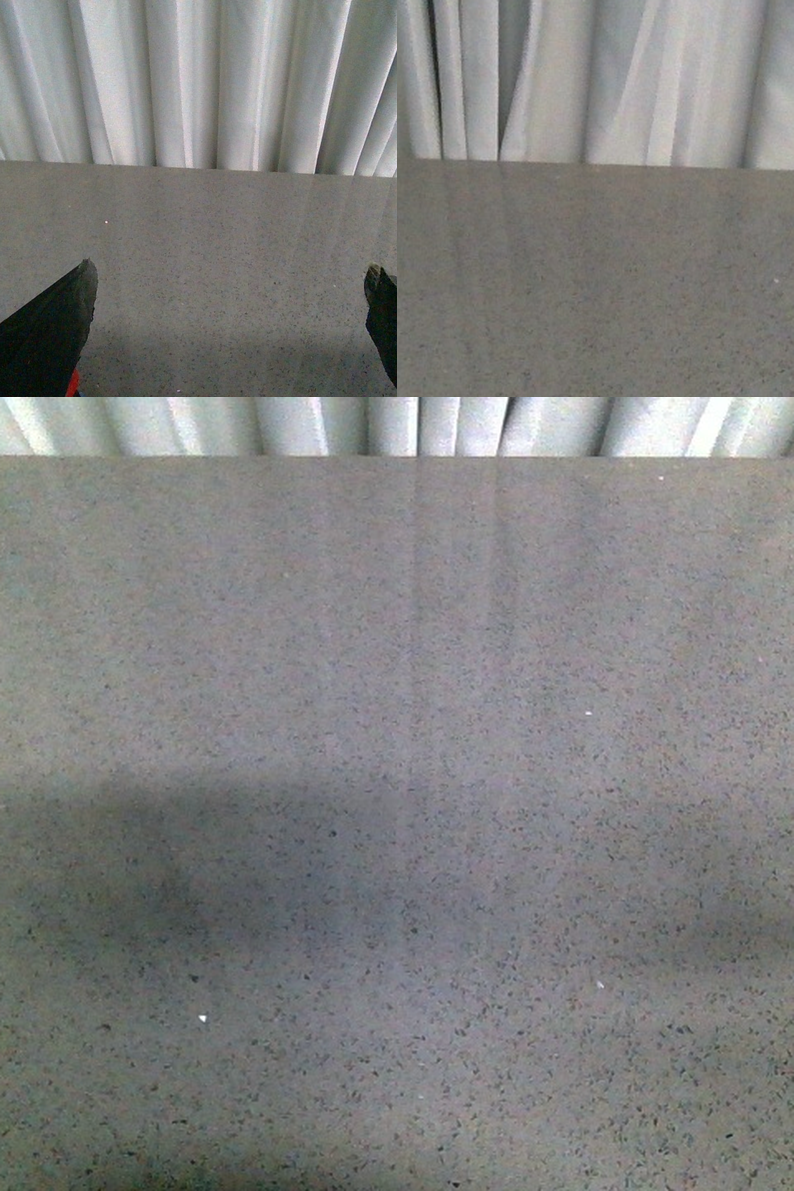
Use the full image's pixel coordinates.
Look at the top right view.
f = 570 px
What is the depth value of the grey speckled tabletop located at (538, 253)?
~522 millimetres
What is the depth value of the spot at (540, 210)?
~590 millimetres
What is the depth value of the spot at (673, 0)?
~566 millimetres
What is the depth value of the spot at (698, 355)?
~418 millimetres
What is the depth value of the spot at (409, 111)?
~666 millimetres
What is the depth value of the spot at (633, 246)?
~536 millimetres
